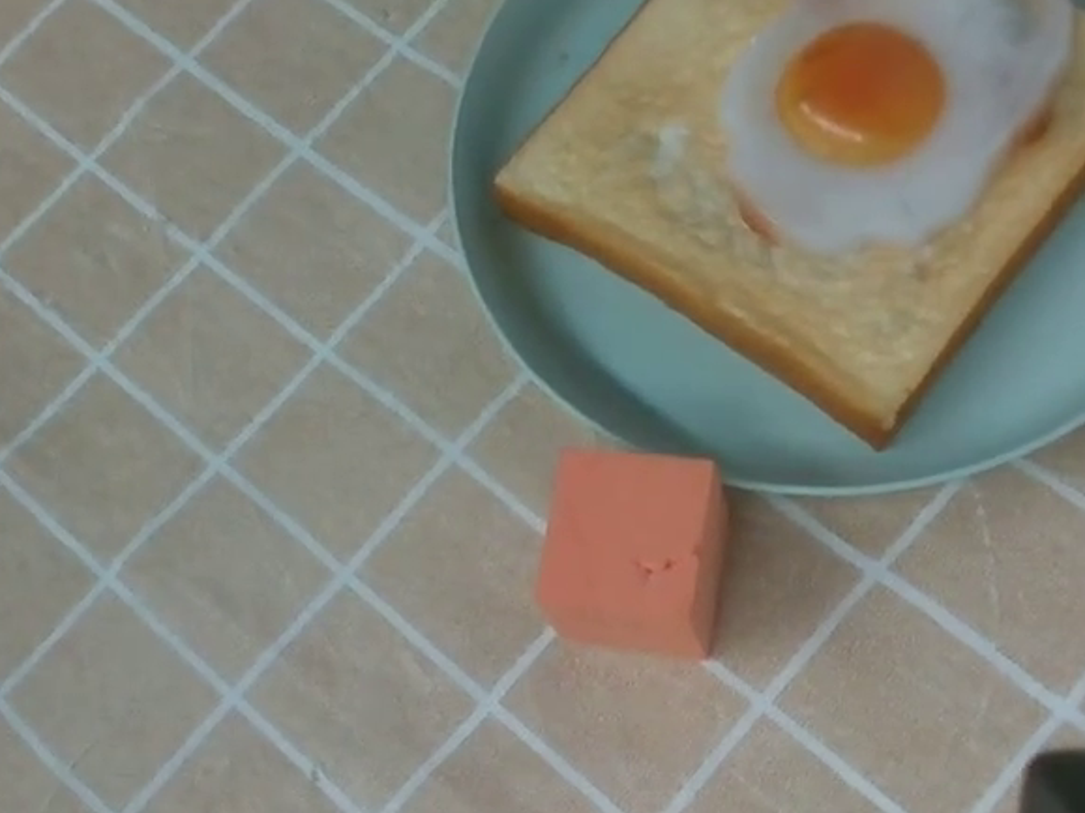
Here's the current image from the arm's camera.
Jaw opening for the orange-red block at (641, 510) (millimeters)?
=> roughly 38 millimeters
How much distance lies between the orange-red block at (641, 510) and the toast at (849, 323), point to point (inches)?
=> roughly 2.7 inches
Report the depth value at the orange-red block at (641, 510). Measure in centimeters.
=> roughly 36.4 centimeters
